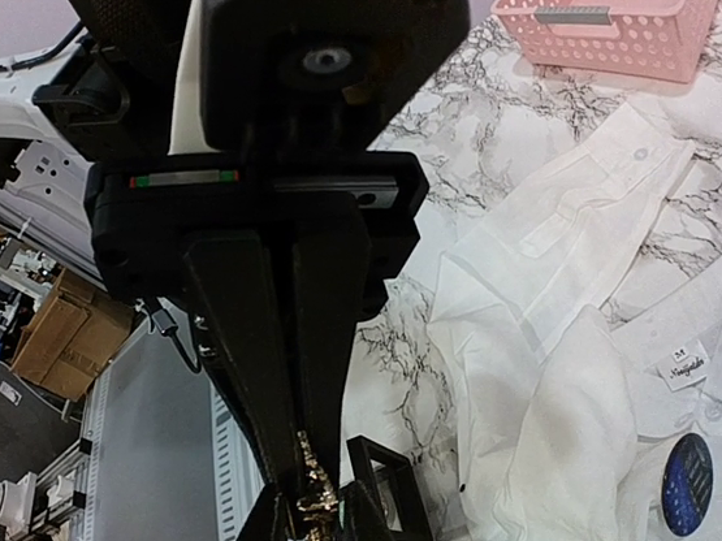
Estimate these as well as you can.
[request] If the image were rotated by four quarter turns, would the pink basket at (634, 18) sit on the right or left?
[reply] Right
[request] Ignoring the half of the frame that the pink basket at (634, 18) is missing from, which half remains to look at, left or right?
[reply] Right
